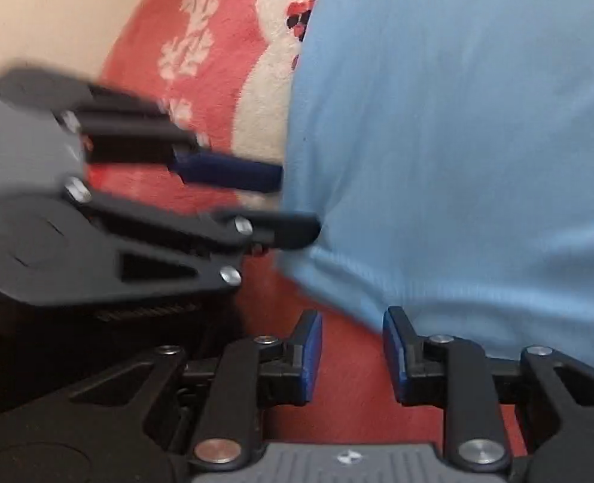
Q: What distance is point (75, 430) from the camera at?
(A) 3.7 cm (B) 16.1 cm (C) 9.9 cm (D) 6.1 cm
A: D
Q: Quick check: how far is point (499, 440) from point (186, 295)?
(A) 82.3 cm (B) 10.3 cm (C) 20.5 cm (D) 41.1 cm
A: B
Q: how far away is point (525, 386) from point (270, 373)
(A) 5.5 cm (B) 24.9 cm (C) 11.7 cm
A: A
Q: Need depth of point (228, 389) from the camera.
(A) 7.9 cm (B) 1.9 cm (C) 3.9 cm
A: A
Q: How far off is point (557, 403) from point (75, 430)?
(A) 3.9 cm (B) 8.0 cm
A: B
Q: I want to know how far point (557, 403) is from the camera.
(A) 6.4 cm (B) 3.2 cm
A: A
